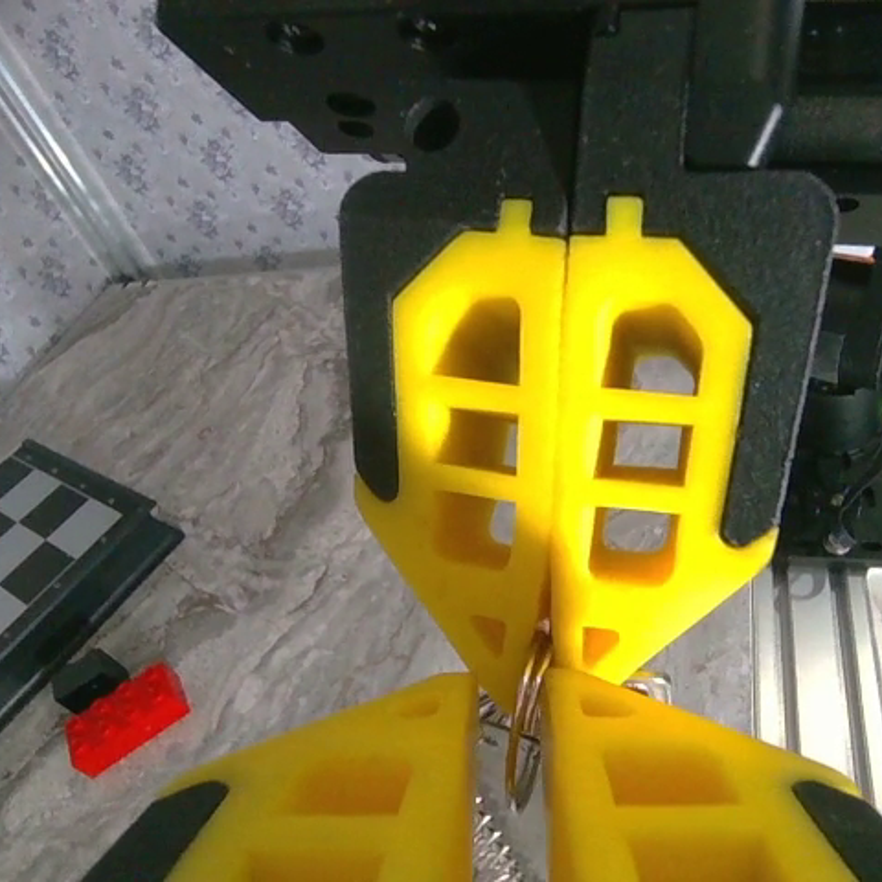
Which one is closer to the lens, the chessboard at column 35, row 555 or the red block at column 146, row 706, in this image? red block
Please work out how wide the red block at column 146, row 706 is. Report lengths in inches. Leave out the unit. 1.4
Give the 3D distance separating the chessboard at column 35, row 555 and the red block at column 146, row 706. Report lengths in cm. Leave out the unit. 15.5
